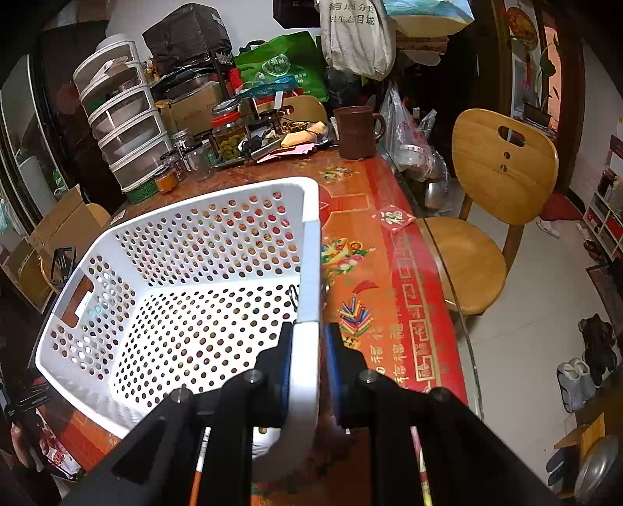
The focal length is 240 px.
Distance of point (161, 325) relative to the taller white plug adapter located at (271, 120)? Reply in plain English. There isn't a taller white plug adapter in this view.
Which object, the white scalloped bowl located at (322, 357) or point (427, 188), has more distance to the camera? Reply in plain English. I don't see the white scalloped bowl anywhere in the frame.
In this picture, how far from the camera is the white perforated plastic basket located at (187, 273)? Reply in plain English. 278mm from the camera.
